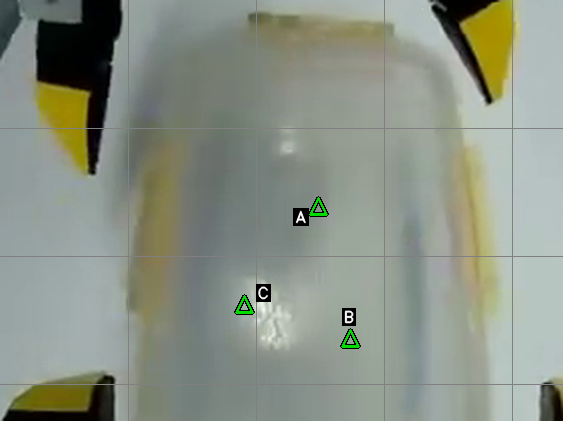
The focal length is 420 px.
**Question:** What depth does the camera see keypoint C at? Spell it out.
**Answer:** Nineteen centimetres

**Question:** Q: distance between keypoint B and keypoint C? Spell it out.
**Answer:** Five centimetres

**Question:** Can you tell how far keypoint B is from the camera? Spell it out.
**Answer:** Nineteen centimetres

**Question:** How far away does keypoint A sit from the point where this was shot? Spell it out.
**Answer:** Twenty-one centimetres

